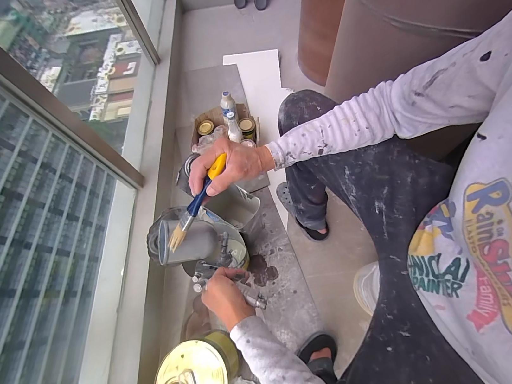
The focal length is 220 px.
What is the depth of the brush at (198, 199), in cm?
35.2
